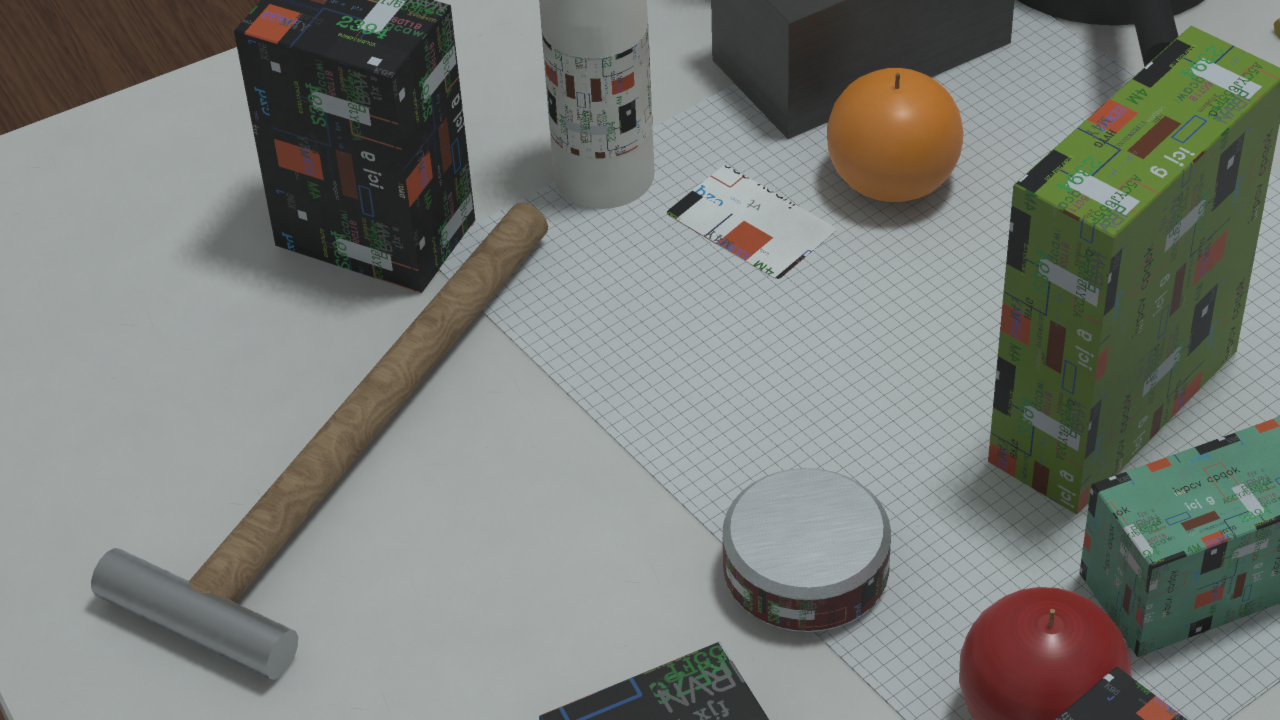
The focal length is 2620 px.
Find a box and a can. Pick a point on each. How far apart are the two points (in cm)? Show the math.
Box: at (360, 132), depth ≈ 141.9 cm
Can: at (806, 549), depth ≈ 131.1 cm
Offset in the image plane ≈ 32.0 cm
Depth offset = 141.9 − 131.1 = 10.8 cm
Distance = √(offset in the image plane² + depth offset²) = √(32.0² + 10.8²) = 33.8 cm
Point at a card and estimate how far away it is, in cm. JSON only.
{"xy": [751, 222], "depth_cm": 152.2}
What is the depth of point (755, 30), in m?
1.548
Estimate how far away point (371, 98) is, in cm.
139.5
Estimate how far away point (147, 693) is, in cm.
131.0
